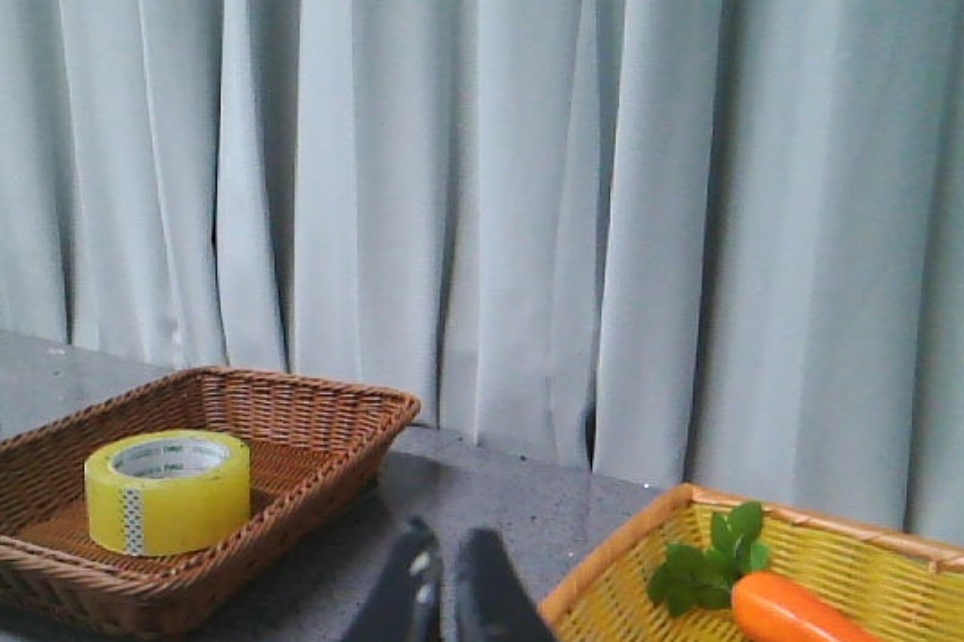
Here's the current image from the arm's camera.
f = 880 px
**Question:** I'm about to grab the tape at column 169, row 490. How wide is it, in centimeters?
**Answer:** 10.6 cm, roughly.

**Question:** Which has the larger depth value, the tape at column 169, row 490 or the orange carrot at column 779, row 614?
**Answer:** Looks like the tape.

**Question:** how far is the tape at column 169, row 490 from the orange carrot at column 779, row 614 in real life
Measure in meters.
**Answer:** Roughly 0.378 m.

